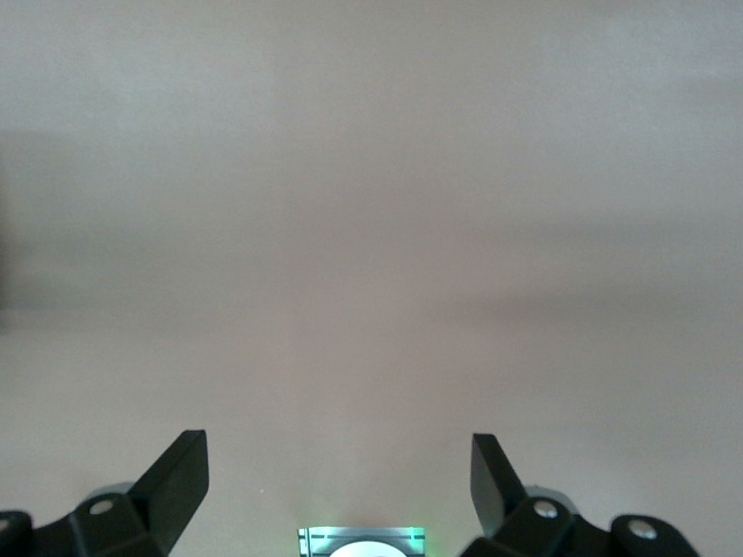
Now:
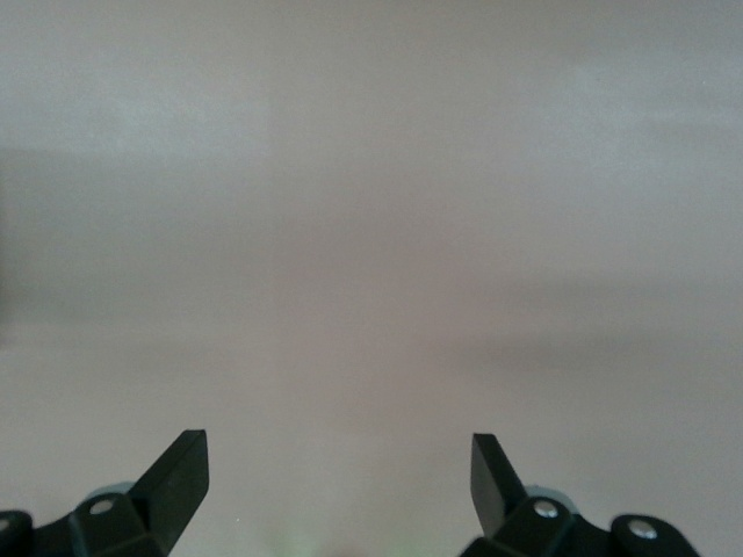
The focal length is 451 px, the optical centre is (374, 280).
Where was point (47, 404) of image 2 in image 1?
[70, 385]
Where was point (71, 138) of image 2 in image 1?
[70, 119]
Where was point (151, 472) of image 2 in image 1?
on the gripper
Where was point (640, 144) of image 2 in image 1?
[675, 106]
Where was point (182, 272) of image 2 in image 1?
[194, 254]
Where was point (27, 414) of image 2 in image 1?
[53, 395]
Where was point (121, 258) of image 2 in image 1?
[131, 241]
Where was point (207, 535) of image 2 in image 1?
[233, 504]
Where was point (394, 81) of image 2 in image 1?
[407, 45]
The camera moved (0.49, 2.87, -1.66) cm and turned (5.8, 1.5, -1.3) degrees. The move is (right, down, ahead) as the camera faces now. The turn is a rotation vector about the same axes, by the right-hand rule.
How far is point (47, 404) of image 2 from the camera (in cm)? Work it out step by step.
Same point in image 1: (70, 385)
Lens distortion: small
With the camera's turn undone = (70, 385) rotated by (-5.8, -1.5, 1.3) degrees = (40, 429)
Disparity in y = 429 − 404 = 25 px
Pixels from centre = 429 − 280 = 149 px
Depth = (focal length × move down − pixels from centre × move ahead) ÷ disparity = (451 × 2.87 − 149 × (-1.66)) ÷ 25 = (1294.37 − (-247.34)) ÷ 25 = 1541.71 ÷ 25 = 61.7 cm
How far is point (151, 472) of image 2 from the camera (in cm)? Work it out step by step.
Same point in image 1: it moves with the camera, so can't triangulate
Estimated depth ≈ 11.9 cm
